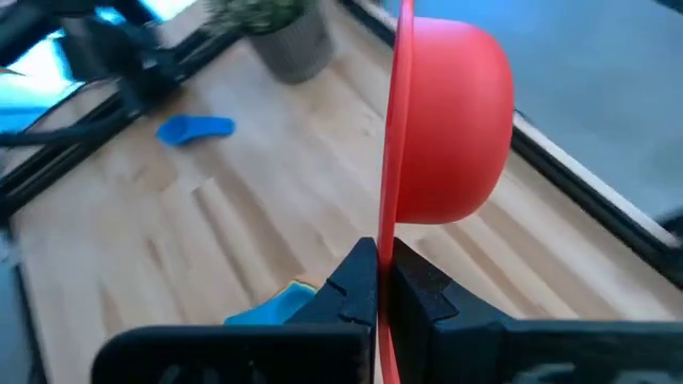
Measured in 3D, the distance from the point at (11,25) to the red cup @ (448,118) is 1.08 meters.
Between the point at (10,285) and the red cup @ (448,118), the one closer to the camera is the red cup @ (448,118).
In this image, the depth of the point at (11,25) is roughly 0.76 meters.
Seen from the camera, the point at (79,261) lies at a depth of 0.57 meters.
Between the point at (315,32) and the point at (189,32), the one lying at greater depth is the point at (189,32).
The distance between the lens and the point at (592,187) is 0.41 meters.
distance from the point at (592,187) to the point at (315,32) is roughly 0.43 meters
